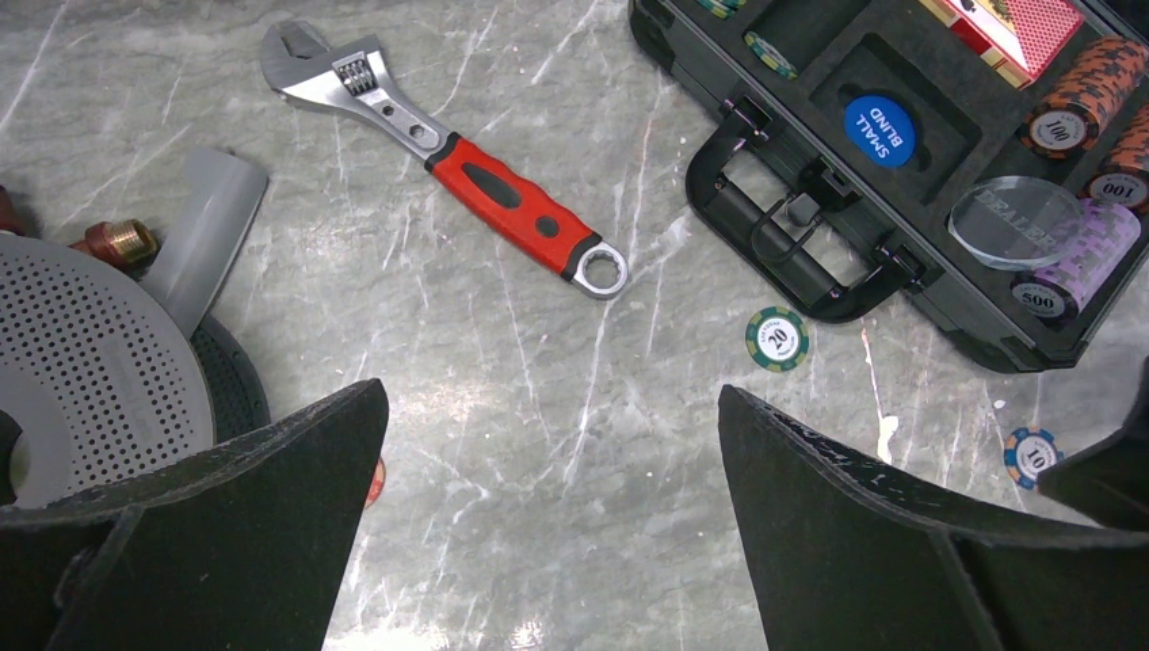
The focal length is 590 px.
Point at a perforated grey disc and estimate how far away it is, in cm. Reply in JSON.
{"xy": [106, 403], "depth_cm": 24.6}
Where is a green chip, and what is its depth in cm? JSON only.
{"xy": [775, 331], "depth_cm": 35.8}
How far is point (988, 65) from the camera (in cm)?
34.9
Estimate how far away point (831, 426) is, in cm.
35.4
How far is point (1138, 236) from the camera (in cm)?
34.0
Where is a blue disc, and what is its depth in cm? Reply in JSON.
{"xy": [880, 125], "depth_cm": 35.2}
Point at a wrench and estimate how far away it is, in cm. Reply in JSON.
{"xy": [332, 80], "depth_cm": 33.9}
